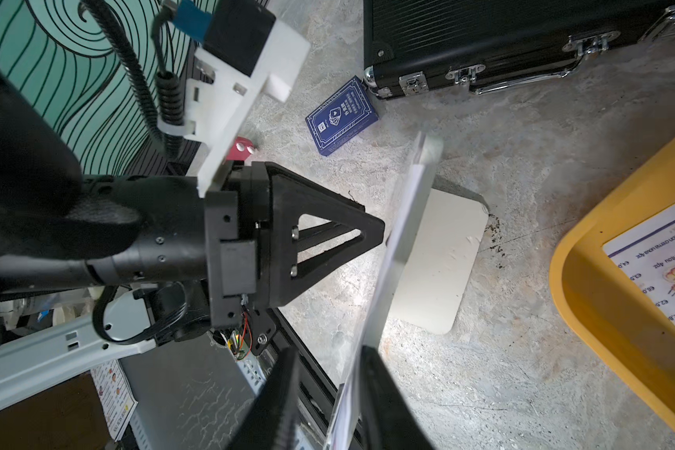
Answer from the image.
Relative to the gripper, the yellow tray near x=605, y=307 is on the right.
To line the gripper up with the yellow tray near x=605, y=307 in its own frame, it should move 25.0 centimeters right and 8.7 centimeters down.
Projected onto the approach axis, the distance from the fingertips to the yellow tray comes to 11.4 centimeters.
